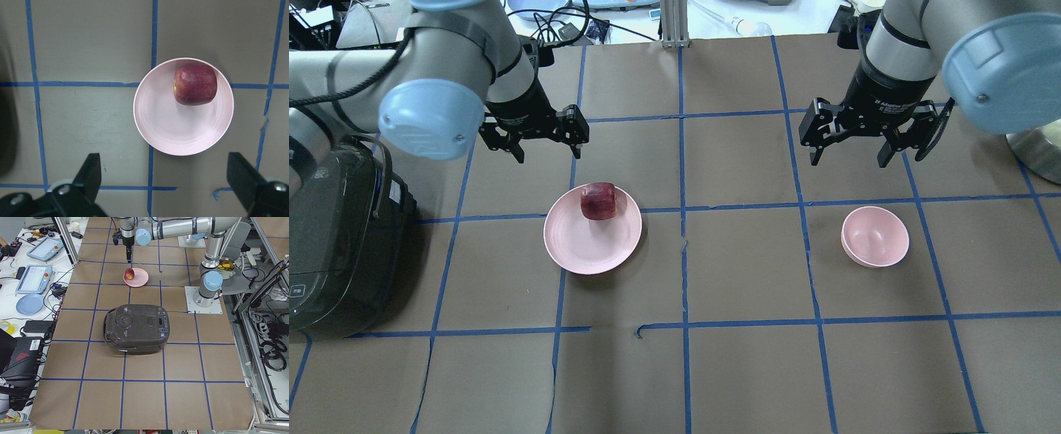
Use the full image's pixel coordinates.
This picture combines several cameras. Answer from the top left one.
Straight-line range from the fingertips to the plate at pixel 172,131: 0.287 meters.
